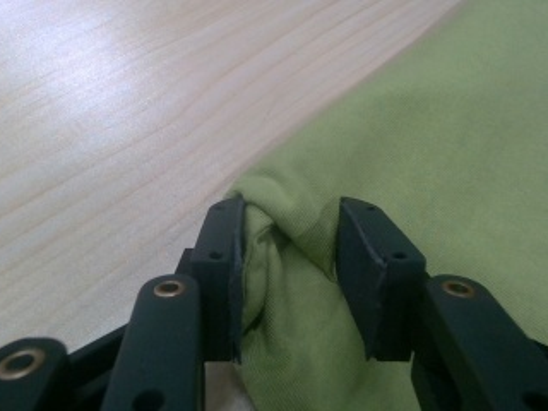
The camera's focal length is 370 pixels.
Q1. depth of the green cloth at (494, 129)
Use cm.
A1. Approximately 15 centimetres.

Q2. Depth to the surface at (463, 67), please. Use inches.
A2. Approximately 7 inches.

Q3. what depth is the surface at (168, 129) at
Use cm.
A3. Approximately 14 centimetres.

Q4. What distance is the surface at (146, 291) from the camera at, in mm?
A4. Approximately 65 millimetres.

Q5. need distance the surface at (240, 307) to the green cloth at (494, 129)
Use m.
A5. Approximately 0.13 metres.

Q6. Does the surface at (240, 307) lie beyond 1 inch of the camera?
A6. Yes.

